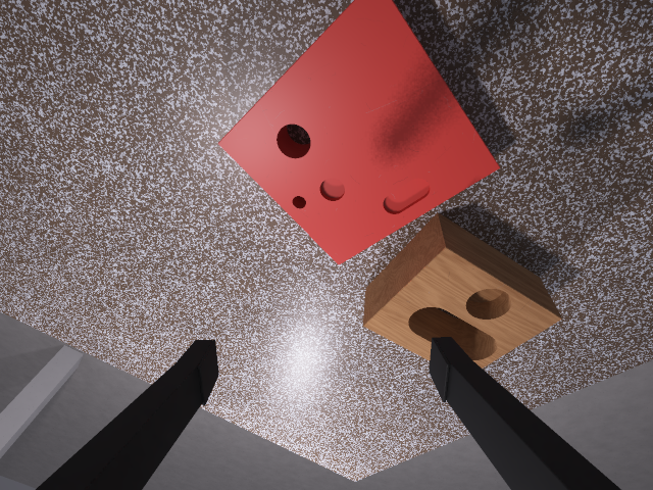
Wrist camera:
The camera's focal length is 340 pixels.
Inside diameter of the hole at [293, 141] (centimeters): 2.5
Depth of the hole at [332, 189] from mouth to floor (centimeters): 0.5
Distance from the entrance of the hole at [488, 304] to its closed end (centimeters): 2.0
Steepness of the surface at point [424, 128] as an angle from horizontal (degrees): 0
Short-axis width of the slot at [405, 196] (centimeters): 1.8
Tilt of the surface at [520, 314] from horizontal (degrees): 0
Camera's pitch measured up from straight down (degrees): 36
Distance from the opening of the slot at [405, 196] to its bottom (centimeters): 0.4
